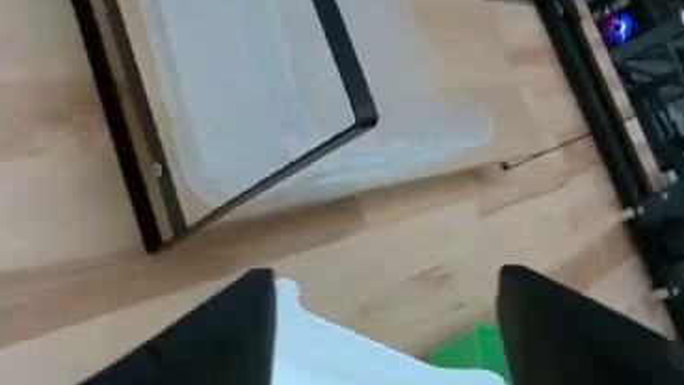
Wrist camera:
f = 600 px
The camera depth at the point at (x=495, y=218) is 57.1 cm.
In the comparison between the point at (x=582, y=326) and the point at (x=62, y=129), the closer to the camera is the point at (x=582, y=326).
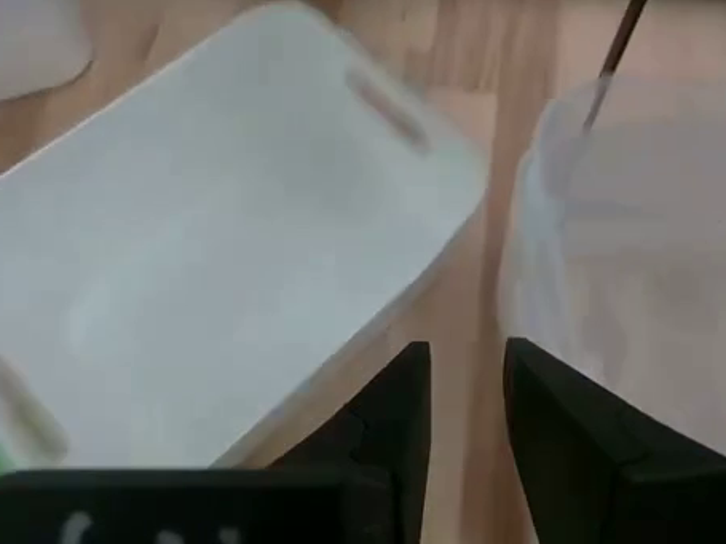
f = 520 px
The camera depth at the point at (x=264, y=118) is 32.3 cm.
In the comparison between the point at (x=562, y=94) and the point at (x=710, y=407), the closer to the camera is the point at (x=710, y=407).
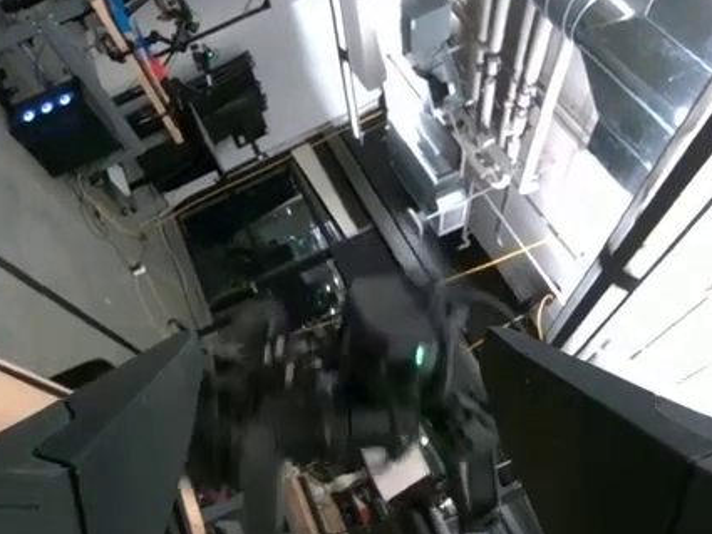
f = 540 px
The camera depth at the point at (x=221, y=205) is 484.8 cm.
In the comparison between the point at (x=149, y=112) and the point at (x=153, y=400), the closer to the camera is the point at (x=153, y=400).
